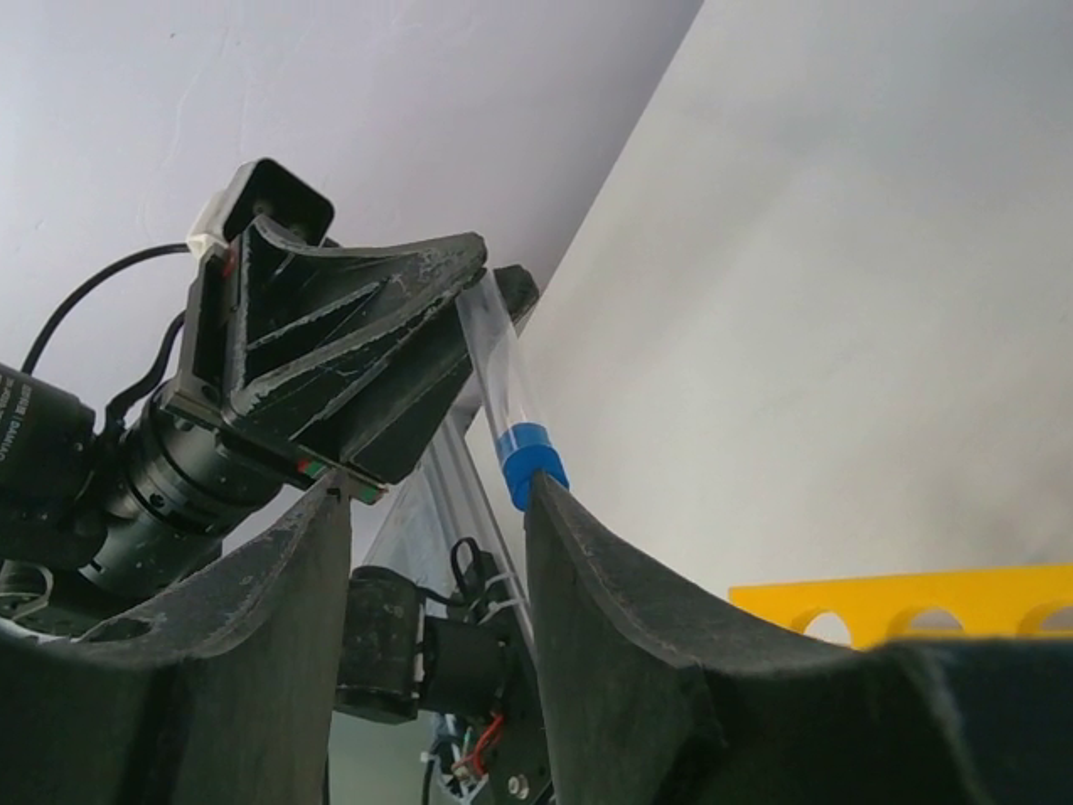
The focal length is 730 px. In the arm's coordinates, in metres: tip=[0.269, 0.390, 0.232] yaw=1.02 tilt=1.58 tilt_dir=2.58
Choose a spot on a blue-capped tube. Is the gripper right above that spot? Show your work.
Blue-capped tube: at (526, 450)
Spot straight below the gripper: (886, 609)
Gap right in the image ≈ 0.013 m (as if seen from straight overhead; perspective puts the point's pixel left of the landing spot)
Gap up in the image ≈ 0.004 m
Image right, in the arm's axes = (cos(yaw), sin(yaw)) = (cos(1.02), sin(1.02)) = (0.523, 0.852)
Image up, in the arm's axes = (-sin(yaw), cos(yaw)) = (-0.852, 0.523)
Move = gap right * image right + gap up * image up = 0.013 * (0.523, 0.852) + 0.004 * (-0.852, 0.523) = (0.003, 0.013) m
New position = tip + move = (0.269, 0.390) + (0.003, 0.013) = (0.272, 0.403) m
Length of the move = sqrt(0.003^2 + 0.013^2) = 0.013 m
Lined up (within 0.02 m)? 0.013 < 0.02, so yes
